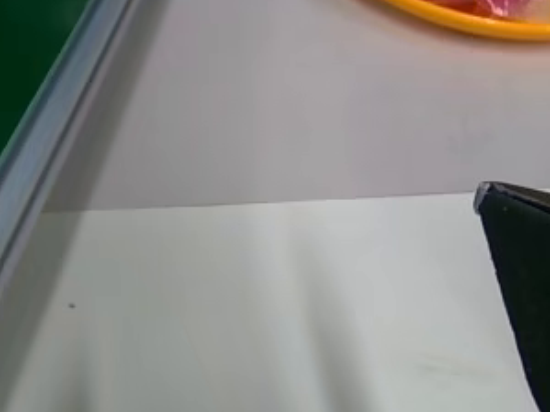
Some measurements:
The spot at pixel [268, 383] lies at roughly 22.7 centimetres from the camera.
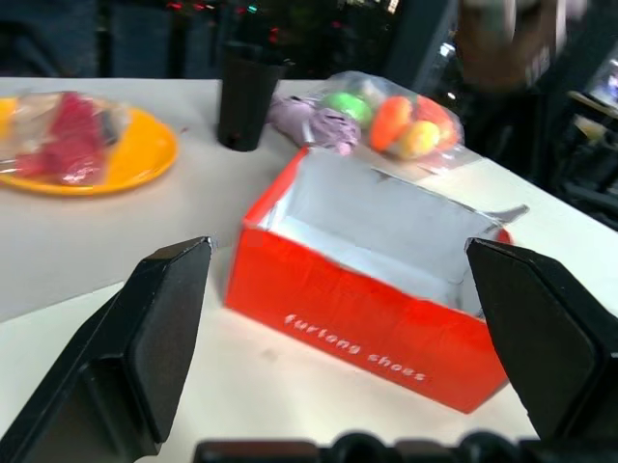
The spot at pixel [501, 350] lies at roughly 8.7 centimetres from the camera.
